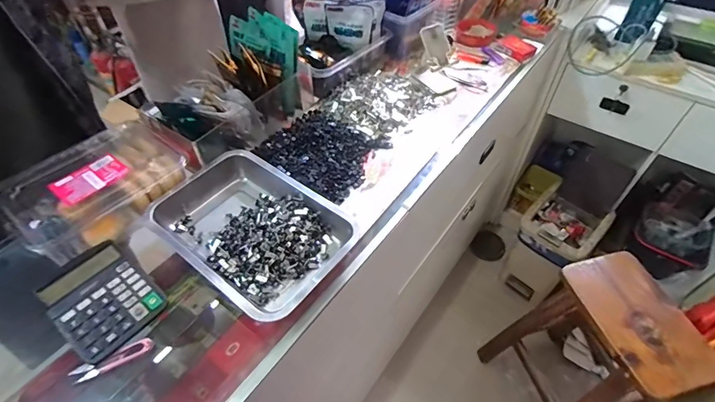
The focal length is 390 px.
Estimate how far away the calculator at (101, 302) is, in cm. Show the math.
Edges: (61, 335), (140, 267)
Actual span ≈ 14.6 cm
Span in the image = √((140 − 61)² + (335 − 267)²) = 104 px
Depth = focal length × actual span ÷ span in the image = 390 × 14.6 ÷ 104 = 54.8 cm
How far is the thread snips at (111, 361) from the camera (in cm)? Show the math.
Edges: (68, 376), (152, 339)
Actual span ≈ 12.1 cm
Span in the image = √((152 − 68)² + (376 − 339)²) = 92 px
Depth = focal length × actual span ÷ span in the image = 390 × 12.1 ÷ 92 = 51.3 cm
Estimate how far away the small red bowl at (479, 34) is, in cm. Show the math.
Edges: (456, 32), (497, 32)
Actual span ≈ 11.2 cm
Span in the image = 497 − 456 = 41 px
Depth = focal length × actual span ÷ span in the image = 390 × 11.2 ÷ 41 = 106.5 cm
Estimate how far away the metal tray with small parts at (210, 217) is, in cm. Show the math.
Edges: (189, 177), (314, 288)
Actual span ≈ 27.0 cm
Span in the image = √((314 − 189)² + (288 − 177)²) = 167 px
Depth = focal length × actual span ÷ span in the image = 390 × 27.0 ÷ 167 = 63.1 cm
